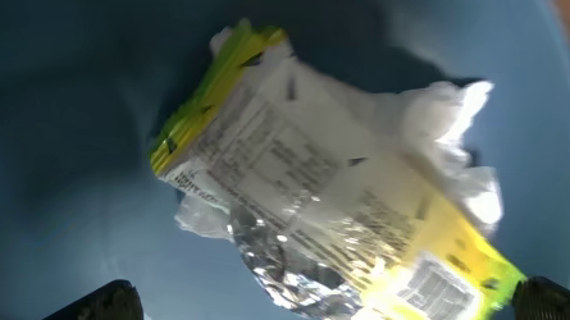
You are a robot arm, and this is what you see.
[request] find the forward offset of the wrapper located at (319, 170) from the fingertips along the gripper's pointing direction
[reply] 2.9 centimetres
